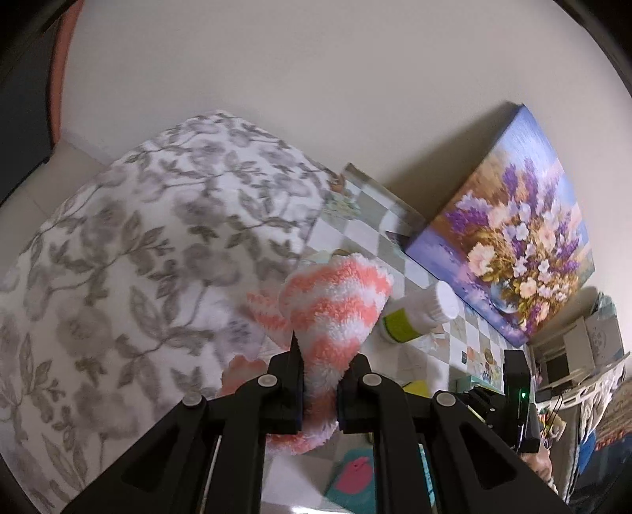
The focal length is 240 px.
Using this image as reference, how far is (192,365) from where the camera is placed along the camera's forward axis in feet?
0.62

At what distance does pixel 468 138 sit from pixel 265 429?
1.722 feet

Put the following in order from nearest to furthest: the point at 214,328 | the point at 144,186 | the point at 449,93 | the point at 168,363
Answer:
the point at 168,363
the point at 214,328
the point at 144,186
the point at 449,93

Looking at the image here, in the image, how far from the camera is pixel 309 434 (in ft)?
0.26

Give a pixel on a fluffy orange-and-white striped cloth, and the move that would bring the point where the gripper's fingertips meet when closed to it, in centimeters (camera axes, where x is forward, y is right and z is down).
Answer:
[335, 304], offset (-3.5, 0.9, -2.2)

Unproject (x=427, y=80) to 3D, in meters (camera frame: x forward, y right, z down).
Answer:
(0.297, 0.202, -0.343)

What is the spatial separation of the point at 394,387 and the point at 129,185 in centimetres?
35.0

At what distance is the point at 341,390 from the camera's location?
0.251 ft

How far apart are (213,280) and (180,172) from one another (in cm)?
17.6

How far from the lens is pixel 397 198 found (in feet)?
1.40

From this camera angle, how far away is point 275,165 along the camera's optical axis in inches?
15.24

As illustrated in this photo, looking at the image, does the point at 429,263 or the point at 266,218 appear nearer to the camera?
the point at 266,218

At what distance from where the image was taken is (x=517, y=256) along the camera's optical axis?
0.40m

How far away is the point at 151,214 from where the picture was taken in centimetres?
23.6

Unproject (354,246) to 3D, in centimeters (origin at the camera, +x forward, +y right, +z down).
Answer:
(37.9, 6.3, -3.9)

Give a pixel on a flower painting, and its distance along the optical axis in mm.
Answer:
(514, 252), 396 mm

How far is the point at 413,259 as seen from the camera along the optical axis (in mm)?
447

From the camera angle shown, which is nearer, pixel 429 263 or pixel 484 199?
pixel 484 199

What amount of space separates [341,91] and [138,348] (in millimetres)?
495
